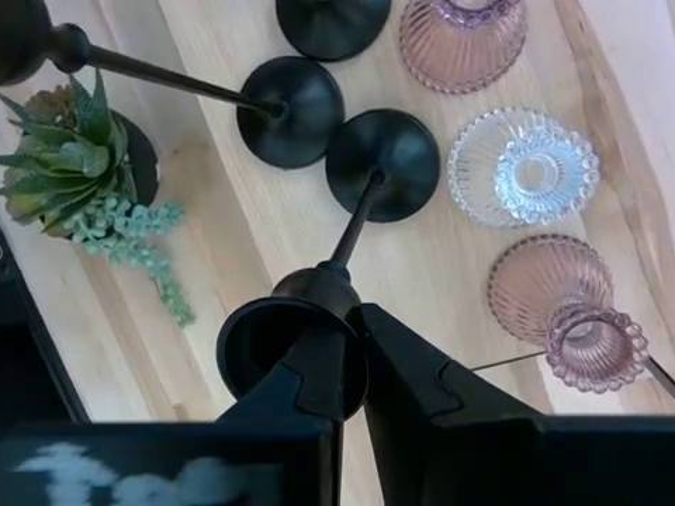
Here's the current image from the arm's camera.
(1) what is distance of the spot at [671, 273] to the camera
(in cm) Just the number.
Solution: 30.9
(2) How distant is the spot at [671, 273] from the spot at [544, 198] (cm)? Just the number.
Solution: 18.1
(3) Is the spot at [328, 52] farther from the camera than the spot at [544, 198]?
Solution: Yep.
(4) i need the depth for the spot at [287, 249]
(in cm) Just the number.
Solution: 31.2
